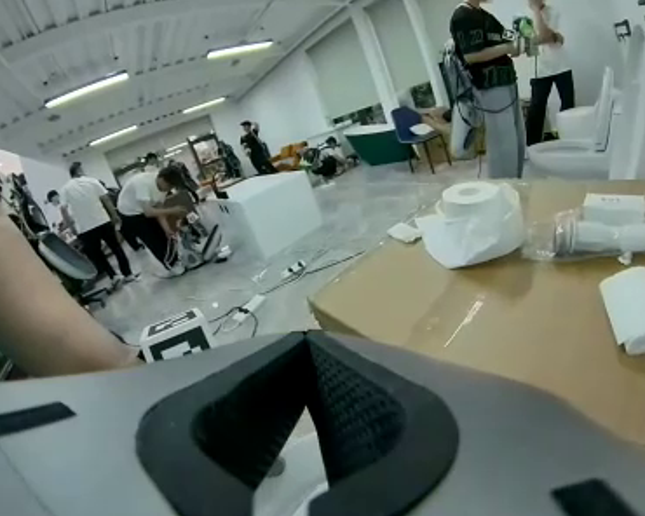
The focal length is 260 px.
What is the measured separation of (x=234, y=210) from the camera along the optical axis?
2.236 metres

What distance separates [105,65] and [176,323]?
13.306 ft

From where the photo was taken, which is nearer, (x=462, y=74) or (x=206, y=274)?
(x=462, y=74)

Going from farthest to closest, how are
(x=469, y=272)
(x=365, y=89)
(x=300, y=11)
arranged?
(x=365, y=89) → (x=300, y=11) → (x=469, y=272)

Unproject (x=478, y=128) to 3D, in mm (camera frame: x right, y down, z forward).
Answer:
(1058, -820, 1472)

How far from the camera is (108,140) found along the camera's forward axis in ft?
11.925

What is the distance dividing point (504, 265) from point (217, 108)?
5.042 m

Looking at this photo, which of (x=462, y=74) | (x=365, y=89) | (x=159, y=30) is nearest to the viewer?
(x=462, y=74)

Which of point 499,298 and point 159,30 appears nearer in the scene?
point 499,298

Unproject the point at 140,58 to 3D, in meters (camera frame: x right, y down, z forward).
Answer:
(-2.472, -2.562, 2.417)

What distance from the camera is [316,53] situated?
3.792 meters

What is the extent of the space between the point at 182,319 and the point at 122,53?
12.797ft

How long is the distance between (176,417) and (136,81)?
15.596 ft

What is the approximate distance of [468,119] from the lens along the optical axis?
145.5 cm

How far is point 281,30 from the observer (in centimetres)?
320.6

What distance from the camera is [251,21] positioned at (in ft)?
8.857

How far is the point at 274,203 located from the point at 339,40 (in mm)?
3404

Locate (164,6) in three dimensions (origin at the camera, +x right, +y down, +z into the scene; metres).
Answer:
(-1.608, -2.450, 1.624)

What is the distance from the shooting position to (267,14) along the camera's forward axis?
8.582 feet

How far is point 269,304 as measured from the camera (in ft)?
5.488

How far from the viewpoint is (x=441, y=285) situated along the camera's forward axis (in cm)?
41.1

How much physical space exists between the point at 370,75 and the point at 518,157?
10.435 ft

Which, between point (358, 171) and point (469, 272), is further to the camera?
point (358, 171)
